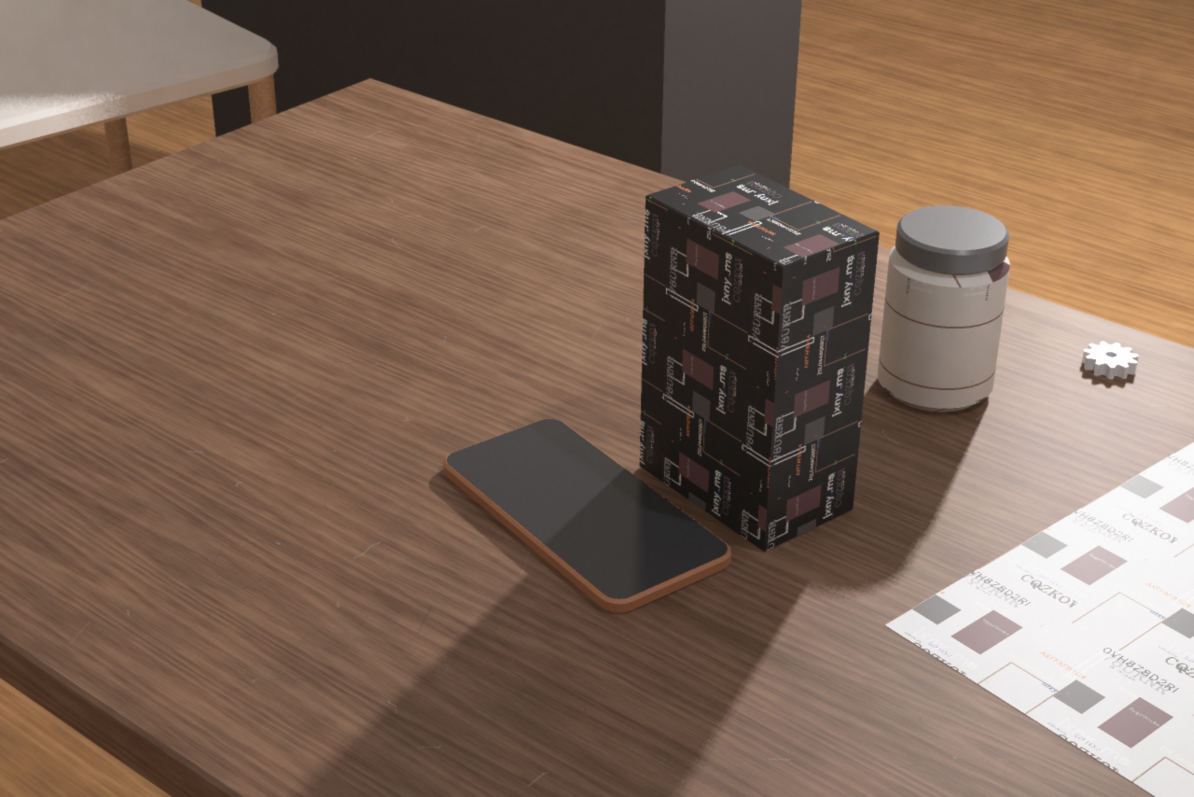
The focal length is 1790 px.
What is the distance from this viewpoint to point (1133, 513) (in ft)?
3.041

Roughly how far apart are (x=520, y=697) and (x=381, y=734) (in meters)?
0.064

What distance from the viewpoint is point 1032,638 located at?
83.8 cm

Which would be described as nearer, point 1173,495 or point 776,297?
point 776,297

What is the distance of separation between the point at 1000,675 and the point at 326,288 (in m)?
0.519

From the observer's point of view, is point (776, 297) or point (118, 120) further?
point (118, 120)

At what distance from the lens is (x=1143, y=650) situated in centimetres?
83.1

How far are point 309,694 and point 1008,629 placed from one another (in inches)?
12.84

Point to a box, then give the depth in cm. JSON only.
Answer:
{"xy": [755, 352], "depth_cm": 85.0}

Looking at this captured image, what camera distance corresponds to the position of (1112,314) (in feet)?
7.882

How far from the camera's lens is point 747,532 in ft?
2.956

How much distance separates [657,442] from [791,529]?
0.289 feet

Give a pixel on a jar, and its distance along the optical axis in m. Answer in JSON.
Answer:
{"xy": [944, 308], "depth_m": 0.974}

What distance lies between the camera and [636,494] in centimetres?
92.5

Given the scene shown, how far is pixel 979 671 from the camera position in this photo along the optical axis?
817 millimetres

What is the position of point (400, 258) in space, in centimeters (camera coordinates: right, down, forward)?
(-12.9, -9.2, 117.6)

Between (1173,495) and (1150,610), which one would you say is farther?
(1173,495)

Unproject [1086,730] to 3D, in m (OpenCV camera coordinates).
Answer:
(0.214, 0.145, 0.783)

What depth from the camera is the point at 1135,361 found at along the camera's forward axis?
1.049 meters
